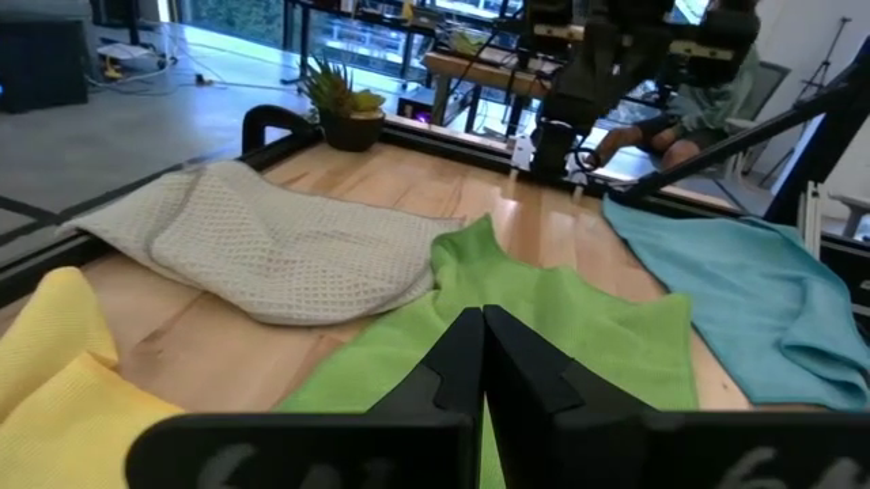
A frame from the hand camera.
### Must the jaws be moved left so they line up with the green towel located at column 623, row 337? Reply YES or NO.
NO

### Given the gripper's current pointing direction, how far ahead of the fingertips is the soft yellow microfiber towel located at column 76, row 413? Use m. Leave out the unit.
0.09

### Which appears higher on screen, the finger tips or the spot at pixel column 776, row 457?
the finger tips

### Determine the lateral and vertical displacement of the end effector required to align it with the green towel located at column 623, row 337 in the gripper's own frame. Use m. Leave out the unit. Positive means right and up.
[0.15, -0.15]

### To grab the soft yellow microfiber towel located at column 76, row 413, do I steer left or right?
left

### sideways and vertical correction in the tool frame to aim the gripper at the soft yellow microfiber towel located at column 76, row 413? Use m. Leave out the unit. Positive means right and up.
[-0.20, -0.10]

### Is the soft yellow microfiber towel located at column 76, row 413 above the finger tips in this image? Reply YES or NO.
NO

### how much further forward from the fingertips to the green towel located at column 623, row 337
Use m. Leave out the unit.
0.25

